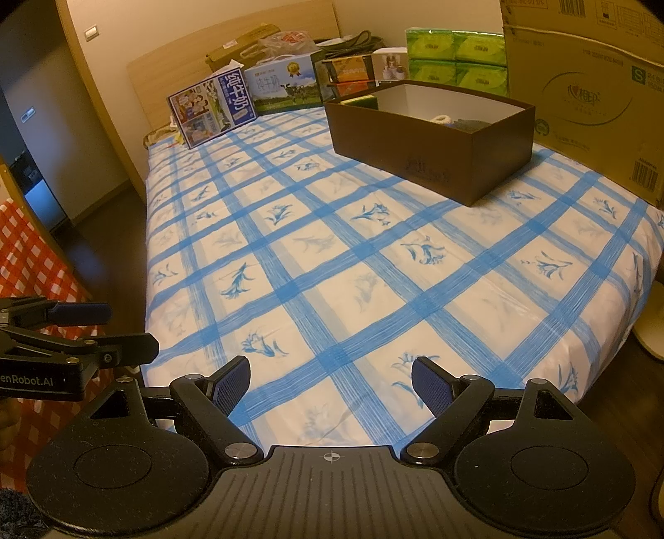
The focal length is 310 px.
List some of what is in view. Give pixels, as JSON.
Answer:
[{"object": "red-checked cloth", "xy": [29, 265]}]

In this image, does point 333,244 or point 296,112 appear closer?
point 333,244

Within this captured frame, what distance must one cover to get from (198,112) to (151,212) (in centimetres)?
47.7

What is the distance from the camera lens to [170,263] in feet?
1.551

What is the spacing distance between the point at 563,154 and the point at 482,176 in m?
0.312

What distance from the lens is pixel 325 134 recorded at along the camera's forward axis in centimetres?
72.0

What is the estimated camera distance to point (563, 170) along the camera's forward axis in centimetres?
43.8

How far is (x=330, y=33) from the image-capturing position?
1.533m

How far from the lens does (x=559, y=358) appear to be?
234 millimetres

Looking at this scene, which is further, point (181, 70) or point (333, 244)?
point (181, 70)

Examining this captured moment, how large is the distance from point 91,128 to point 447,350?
301.4 cm

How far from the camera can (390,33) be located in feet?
4.041

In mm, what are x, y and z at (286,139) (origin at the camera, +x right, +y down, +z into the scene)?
(-119, -389, 759)

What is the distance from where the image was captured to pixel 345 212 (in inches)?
18.24

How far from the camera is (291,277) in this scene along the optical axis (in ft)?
1.276

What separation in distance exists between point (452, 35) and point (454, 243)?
1.869 feet

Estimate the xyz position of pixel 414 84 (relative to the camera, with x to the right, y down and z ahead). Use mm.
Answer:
(195, -471, 601)

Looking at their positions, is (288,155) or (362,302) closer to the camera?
(362,302)
